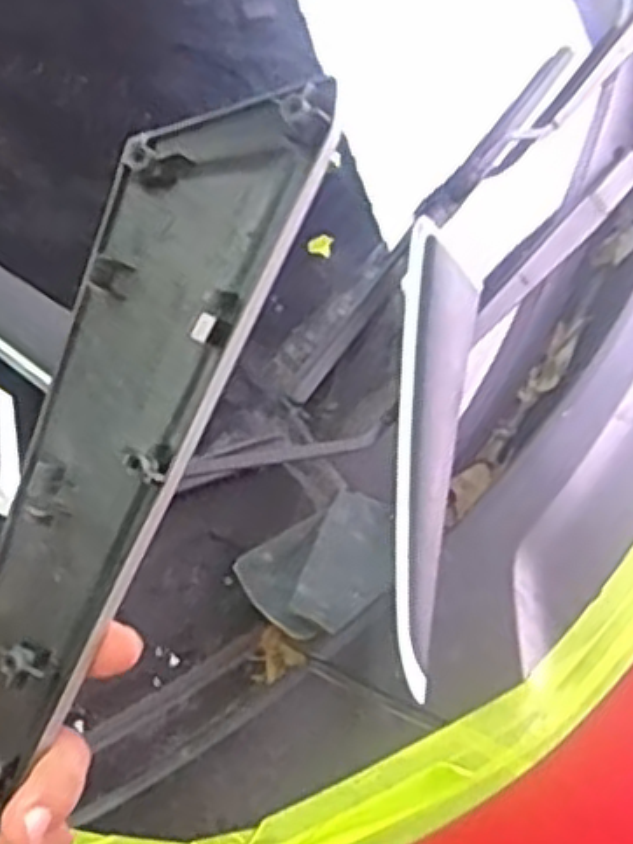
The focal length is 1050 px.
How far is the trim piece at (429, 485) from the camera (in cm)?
69.5
